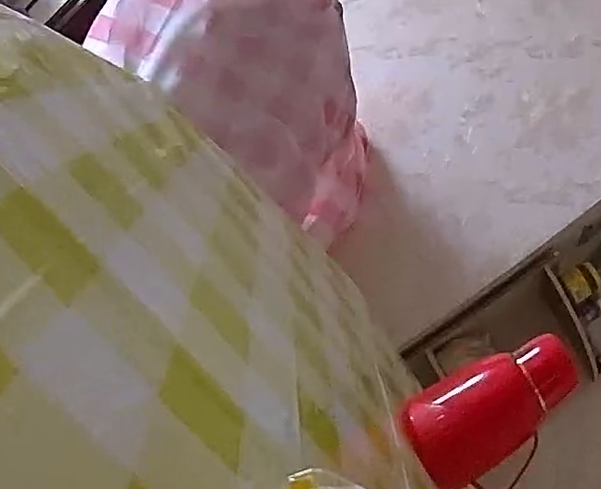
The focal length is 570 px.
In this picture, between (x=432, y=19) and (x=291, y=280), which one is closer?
(x=291, y=280)

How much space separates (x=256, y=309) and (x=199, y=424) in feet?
0.658

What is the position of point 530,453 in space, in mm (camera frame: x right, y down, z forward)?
(660, 523, 1416)

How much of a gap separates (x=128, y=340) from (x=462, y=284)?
1.150m

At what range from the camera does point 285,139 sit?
120.1cm

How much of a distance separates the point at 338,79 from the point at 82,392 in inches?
46.45

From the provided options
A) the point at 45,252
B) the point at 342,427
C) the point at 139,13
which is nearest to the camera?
the point at 45,252

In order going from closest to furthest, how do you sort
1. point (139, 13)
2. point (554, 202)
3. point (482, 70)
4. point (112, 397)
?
point (112, 397) < point (139, 13) < point (554, 202) < point (482, 70)

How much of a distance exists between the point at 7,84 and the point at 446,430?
59.9cm

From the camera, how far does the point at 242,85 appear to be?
3.663ft

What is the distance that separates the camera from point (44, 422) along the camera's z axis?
0.166 m

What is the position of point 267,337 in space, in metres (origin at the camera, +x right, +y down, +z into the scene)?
(-0.025, 0.071, 0.437)

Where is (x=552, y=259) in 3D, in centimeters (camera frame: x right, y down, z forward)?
(61.9, 0.9, 130.8)

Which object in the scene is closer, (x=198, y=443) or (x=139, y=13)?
(x=198, y=443)

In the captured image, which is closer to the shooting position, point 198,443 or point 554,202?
point 198,443

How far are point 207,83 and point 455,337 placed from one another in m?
0.814

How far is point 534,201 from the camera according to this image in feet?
4.205

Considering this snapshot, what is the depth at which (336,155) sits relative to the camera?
1377mm

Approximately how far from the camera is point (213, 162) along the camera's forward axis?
699 mm

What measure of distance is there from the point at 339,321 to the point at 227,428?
460mm

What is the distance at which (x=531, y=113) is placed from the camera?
1334mm

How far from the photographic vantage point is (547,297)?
54.16 inches

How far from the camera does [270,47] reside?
1.138 metres
